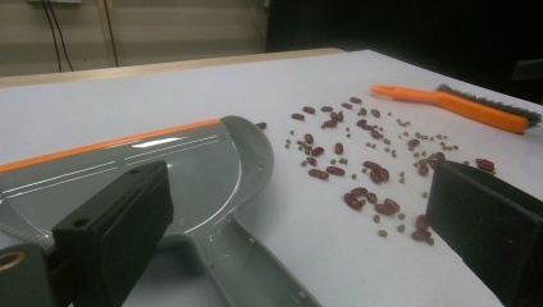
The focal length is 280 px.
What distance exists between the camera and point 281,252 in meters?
0.17

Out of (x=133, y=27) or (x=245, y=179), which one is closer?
(x=245, y=179)

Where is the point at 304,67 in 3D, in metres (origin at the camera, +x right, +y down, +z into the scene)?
(0.061, -0.154, 0.497)

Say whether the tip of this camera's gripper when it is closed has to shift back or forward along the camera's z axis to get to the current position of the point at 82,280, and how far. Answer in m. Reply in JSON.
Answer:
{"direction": "back", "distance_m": 0.055}

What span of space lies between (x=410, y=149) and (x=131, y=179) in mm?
288

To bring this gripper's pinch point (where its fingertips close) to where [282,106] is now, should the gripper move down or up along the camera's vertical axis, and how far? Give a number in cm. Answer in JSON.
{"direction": "up", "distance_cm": 6.4}

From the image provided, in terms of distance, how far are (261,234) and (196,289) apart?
0.171 feet

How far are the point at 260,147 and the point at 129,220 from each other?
16.4 centimetres

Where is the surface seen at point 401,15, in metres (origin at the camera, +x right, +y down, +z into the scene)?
(0.439, -0.459, 0.920)

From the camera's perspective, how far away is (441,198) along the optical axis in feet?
0.27

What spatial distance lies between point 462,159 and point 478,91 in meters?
0.30

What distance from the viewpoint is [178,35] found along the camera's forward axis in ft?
4.75

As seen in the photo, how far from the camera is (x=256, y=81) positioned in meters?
0.41

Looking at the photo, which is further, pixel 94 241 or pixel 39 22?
pixel 39 22

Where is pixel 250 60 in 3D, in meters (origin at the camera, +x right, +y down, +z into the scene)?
(-0.040, -0.185, 0.555)

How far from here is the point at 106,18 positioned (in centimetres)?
121.4

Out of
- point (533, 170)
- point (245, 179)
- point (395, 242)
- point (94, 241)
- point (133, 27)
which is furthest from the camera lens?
point (133, 27)

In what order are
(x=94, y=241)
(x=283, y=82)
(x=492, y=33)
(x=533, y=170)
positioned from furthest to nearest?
(x=492, y=33) → (x=283, y=82) → (x=533, y=170) → (x=94, y=241)

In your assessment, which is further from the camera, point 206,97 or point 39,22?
point 39,22

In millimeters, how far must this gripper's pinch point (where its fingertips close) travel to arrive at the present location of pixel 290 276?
46

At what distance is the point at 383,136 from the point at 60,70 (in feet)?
4.44

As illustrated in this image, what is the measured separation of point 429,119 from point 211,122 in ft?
0.95

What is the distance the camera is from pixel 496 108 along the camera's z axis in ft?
1.26

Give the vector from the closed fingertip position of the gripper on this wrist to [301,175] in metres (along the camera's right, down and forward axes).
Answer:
(0.016, 0.013, 0.124)

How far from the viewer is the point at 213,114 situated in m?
0.31

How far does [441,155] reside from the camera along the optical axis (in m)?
0.29

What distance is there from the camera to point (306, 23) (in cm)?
139.0
